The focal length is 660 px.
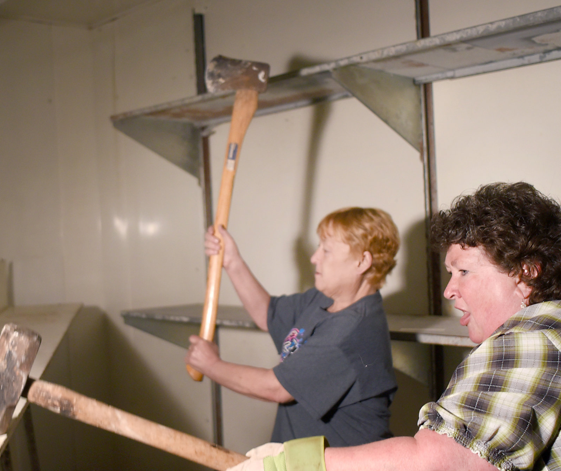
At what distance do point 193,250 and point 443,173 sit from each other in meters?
1.42

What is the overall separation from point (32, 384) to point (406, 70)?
4.86 ft

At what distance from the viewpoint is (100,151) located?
12.2 feet

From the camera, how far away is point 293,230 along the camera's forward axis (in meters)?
2.83

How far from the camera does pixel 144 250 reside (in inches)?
139

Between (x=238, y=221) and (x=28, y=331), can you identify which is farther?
(x=238, y=221)

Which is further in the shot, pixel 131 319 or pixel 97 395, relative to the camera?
pixel 97 395

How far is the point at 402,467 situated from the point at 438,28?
5.74 feet

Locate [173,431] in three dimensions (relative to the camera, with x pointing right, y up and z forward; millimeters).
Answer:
(-214, -394, 1288)

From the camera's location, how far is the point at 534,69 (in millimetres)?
2115

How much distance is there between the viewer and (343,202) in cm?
263

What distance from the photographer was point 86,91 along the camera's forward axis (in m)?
3.69

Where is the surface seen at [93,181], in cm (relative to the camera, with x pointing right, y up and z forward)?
(-106, 30, 370)

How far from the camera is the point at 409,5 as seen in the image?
2.42 m

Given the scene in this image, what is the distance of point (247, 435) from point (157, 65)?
1.92 m

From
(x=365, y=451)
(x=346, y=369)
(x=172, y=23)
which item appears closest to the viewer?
(x=365, y=451)

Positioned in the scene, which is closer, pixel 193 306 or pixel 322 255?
pixel 322 255

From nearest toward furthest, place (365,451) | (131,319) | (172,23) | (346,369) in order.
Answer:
(365,451), (346,369), (131,319), (172,23)

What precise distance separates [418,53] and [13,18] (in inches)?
98.6

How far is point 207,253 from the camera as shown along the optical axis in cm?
217

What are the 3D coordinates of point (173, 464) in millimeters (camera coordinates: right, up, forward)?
(-564, -1214, 3379)

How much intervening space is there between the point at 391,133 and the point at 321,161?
339mm

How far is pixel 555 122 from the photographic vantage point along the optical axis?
82.1 inches
